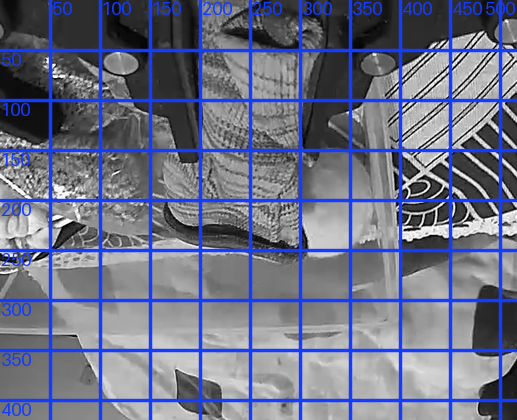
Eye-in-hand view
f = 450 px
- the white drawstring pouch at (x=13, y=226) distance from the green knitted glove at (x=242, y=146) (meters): 0.117
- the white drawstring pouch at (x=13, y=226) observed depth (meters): 0.167
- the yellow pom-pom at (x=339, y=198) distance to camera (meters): 0.181
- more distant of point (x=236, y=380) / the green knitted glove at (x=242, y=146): point (x=236, y=380)
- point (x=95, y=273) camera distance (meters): 0.253
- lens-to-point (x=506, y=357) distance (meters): 0.461
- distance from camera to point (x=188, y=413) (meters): 0.676
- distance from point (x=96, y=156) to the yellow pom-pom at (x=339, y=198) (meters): 0.097
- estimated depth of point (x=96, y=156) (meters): 0.136
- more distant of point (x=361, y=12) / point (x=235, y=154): point (x=235, y=154)
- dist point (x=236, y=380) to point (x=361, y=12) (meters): 0.584
